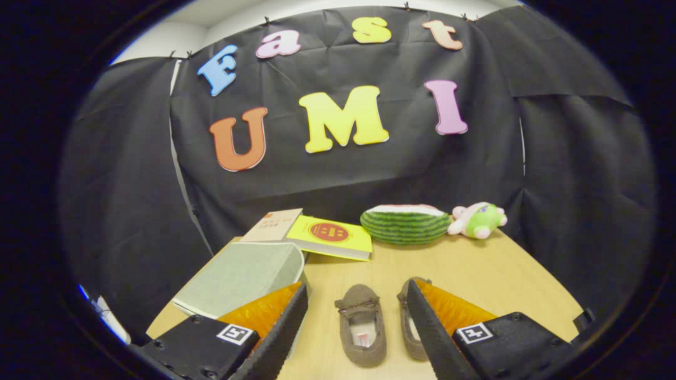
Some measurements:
what is distance of the small plush toy at column 479, row 220 to the camera

49.9 cm

What distance separates the pale wooden table at column 500, row 274 from the camera?

36.3 cm

Distance of the spot at pixel column 265, row 72 relative to the pale wooden table at column 500, row 274?

132.0 cm

How far is the small plush toy at column 479, row 220 located from the ribbed green watermelon toy at column 404, row 224?

23.7 cm

Of the two, the ribbed green watermelon toy at column 404, row 224 and the spot at pixel column 190, row 176, which one is farther back?

the spot at pixel column 190, row 176

Does the gap between the lens and the spot at pixel column 324, row 278 exceed 40 cm? Reply YES or NO.

YES

camera to the spot at pixel column 509, row 250 distance pls

44.9 cm

What distance separates the spot at pixel column 259, row 244 from the spot at pixel column 210, row 169?

75.6 cm

